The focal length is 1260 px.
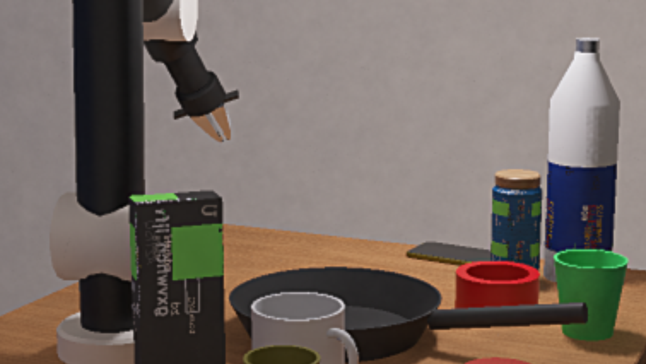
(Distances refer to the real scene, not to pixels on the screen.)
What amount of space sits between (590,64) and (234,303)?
1.783ft

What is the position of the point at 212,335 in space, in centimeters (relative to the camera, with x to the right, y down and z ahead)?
(-11.0, 15.3, 125.6)

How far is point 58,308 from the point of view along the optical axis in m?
1.523

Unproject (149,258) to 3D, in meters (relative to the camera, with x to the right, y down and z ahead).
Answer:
(-0.167, 0.074, 1.218)

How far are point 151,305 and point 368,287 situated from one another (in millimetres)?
364

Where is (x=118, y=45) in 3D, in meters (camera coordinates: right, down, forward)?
(-0.207, -0.138, 1.281)

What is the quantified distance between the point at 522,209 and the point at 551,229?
0.268ft

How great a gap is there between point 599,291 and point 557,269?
5.2 centimetres

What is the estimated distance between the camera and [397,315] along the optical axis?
1.480m

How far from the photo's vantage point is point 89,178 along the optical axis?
1.299 meters

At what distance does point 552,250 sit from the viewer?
1623mm

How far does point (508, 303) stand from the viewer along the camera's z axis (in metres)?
1.456

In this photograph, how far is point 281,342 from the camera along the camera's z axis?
3.928 feet

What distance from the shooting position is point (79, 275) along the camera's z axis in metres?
1.320

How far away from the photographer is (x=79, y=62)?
129.0cm

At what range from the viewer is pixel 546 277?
5.393 feet
